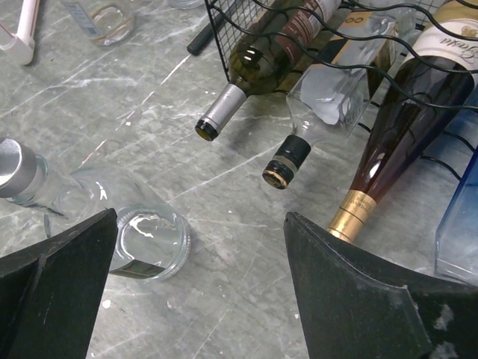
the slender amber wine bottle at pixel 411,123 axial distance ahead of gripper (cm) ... 17.1
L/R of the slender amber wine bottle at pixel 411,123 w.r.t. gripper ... right
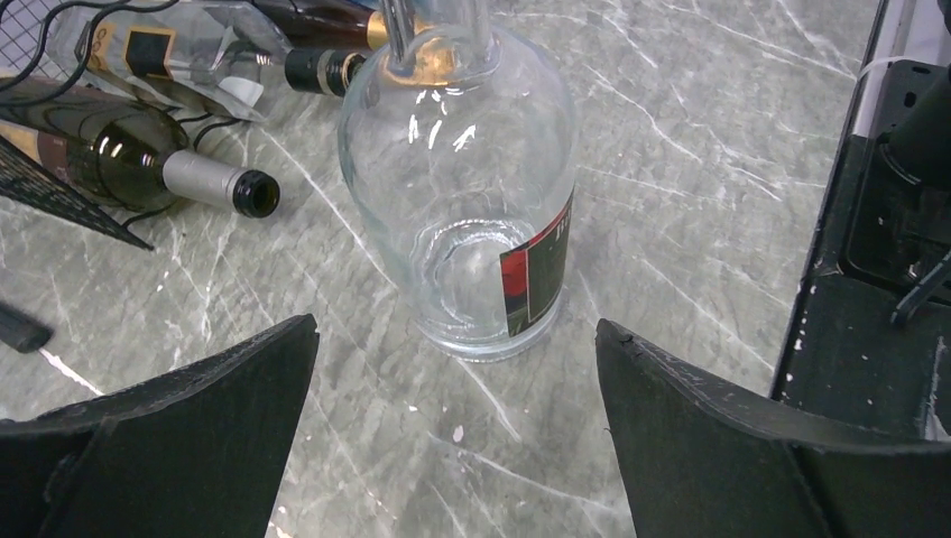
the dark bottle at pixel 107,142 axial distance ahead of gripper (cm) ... 16.9
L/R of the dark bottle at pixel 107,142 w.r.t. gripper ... left
